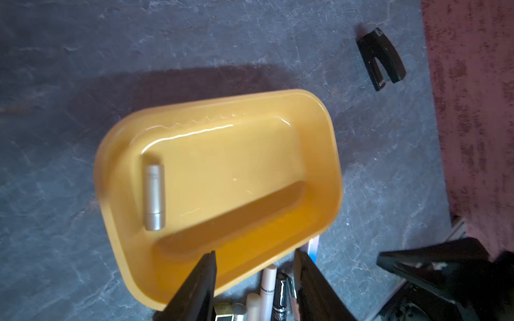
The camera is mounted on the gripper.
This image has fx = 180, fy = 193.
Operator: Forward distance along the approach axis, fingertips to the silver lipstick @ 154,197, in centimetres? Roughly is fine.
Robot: around 9 cm
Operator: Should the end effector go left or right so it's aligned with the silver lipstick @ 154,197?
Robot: left
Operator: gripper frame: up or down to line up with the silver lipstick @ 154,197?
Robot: down
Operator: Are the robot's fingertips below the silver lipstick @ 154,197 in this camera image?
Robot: yes
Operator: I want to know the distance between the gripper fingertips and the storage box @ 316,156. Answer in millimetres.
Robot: around 195 mm
